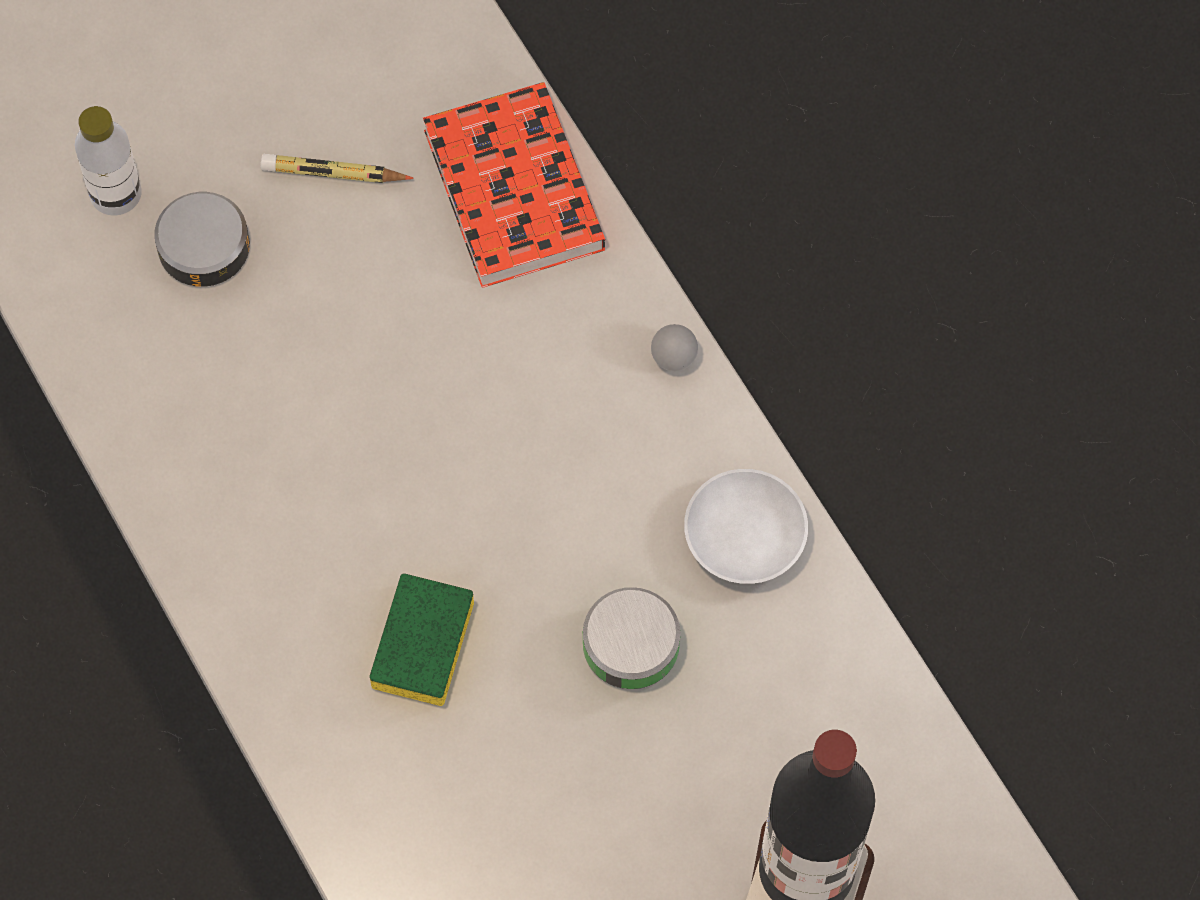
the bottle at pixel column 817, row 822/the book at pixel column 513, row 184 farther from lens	The book.
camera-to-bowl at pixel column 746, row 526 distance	2.81 m.
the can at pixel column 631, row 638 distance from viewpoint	2.73 m.
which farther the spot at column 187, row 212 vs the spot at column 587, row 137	The spot at column 587, row 137.
